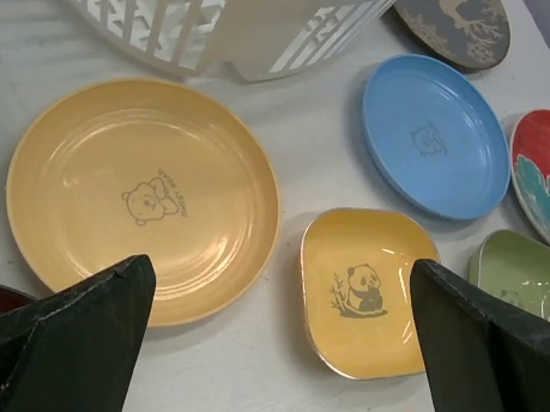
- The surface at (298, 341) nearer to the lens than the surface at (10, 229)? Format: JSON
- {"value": false}
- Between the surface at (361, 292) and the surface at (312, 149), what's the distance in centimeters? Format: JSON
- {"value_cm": 15}
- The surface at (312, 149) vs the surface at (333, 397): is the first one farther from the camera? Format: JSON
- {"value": true}
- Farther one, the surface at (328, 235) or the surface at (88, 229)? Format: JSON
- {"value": "surface at (328, 235)"}
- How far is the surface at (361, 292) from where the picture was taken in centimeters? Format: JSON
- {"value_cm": 42}
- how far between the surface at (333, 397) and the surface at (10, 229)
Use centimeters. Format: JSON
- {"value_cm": 28}
